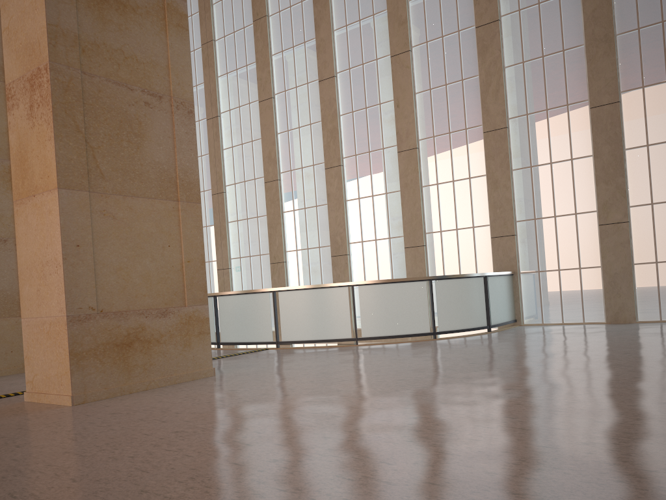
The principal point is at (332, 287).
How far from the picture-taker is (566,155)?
17.8m

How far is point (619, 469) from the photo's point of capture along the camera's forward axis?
14.6 feet

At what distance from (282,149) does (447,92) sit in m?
7.62

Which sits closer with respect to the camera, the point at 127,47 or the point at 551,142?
the point at 127,47

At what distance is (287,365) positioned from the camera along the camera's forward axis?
12.6m

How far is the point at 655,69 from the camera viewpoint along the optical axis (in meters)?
16.3

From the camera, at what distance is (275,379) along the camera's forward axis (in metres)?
10.6

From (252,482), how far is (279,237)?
20.1 meters

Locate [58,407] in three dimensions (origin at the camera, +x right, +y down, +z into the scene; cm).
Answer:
(-438, 192, 919)

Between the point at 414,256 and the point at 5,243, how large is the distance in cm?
1285

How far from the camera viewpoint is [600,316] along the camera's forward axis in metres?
17.4

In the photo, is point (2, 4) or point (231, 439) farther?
point (2, 4)

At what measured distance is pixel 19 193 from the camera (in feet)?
32.9

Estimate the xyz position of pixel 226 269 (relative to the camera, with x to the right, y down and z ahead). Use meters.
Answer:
(-4.88, -0.85, 26.41)

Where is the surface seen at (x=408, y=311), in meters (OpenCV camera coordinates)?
(2.08, 0.66, 15.93)

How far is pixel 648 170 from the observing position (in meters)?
16.5

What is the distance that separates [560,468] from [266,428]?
11.0 feet

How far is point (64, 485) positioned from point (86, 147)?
21.4ft

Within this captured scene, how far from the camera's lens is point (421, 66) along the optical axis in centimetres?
2052

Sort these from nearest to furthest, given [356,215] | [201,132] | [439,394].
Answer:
[439,394] < [356,215] < [201,132]

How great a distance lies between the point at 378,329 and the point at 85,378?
329 inches

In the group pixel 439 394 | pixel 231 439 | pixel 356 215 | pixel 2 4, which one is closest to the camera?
pixel 231 439

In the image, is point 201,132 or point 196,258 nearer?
point 196,258
